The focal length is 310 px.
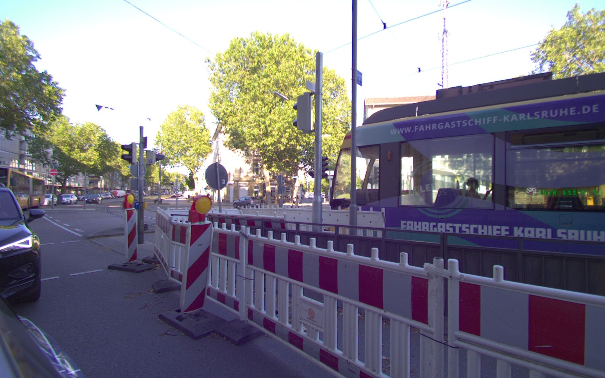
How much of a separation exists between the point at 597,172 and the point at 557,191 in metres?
0.51

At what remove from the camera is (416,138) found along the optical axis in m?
5.95

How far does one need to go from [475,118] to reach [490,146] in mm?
559

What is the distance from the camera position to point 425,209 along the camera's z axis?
582 centimetres

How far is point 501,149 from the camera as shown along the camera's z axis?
16.9ft

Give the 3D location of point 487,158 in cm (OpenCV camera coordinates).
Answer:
(318, -47, 526)

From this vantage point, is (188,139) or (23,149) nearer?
(188,139)

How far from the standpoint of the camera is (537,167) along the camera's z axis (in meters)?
4.85

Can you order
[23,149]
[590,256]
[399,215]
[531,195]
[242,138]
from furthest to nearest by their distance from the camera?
[23,149]
[242,138]
[399,215]
[531,195]
[590,256]

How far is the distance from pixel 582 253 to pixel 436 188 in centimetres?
217

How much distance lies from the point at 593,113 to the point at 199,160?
204 feet

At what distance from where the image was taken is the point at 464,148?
214 inches

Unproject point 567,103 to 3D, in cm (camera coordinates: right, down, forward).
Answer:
(401, -122, 467)

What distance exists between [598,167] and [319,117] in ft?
13.2

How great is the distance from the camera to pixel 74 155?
62.2 metres

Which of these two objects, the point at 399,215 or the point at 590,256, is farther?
the point at 399,215

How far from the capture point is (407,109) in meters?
6.31

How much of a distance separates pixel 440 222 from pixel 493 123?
184 centimetres

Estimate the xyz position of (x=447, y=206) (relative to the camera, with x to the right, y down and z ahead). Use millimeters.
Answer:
(2625, 318, 5511)

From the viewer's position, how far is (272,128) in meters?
35.5

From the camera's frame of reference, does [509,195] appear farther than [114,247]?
No

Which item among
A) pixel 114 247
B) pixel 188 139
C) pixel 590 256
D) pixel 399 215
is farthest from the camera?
pixel 188 139

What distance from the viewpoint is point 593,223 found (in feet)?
14.6
